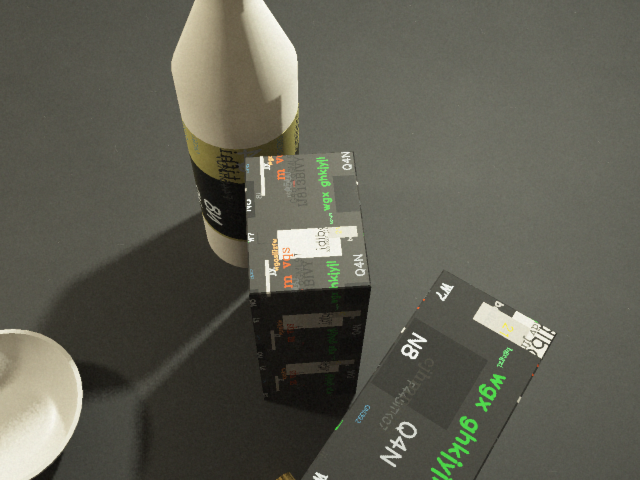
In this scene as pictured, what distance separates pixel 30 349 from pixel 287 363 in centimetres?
19.1

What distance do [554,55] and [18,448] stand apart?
570mm

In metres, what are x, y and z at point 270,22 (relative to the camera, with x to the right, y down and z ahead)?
(-0.028, -0.123, 0.434)

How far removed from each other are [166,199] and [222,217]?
0.352ft

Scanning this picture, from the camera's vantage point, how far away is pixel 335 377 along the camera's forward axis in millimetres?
519

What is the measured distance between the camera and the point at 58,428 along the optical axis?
52.7 cm

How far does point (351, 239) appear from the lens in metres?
0.43

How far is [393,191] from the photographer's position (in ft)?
2.11

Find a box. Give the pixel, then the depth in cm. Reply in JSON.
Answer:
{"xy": [306, 272], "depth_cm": 41.4}

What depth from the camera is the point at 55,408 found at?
537 mm

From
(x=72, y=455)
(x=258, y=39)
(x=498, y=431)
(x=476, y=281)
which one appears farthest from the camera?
(x=476, y=281)

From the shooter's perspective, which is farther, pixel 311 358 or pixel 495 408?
pixel 311 358

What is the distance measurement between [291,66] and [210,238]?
18.7 centimetres

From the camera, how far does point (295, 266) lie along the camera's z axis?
0.42 m

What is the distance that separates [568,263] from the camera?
0.61 metres

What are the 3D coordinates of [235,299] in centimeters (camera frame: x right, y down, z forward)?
(-6.5, 4.6, 58.8)

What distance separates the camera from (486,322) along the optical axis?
0.35 metres

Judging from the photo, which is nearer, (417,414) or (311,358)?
(417,414)
